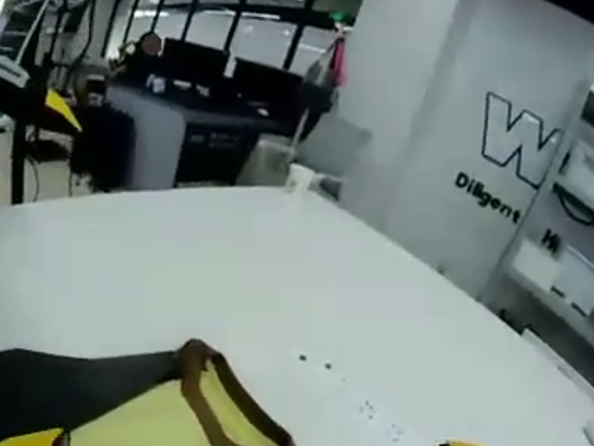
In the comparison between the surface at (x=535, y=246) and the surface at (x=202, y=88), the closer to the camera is the surface at (x=535, y=246).
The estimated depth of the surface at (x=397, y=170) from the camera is 2.49 m.
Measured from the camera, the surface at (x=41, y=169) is 2.31 m away.
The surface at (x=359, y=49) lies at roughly 2.42 m from the camera.
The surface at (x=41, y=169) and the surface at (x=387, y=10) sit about 2.93 m from each other.
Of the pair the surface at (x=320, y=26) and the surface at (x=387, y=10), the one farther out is the surface at (x=320, y=26).
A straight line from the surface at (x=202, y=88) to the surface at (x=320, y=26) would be 1.57 m long.
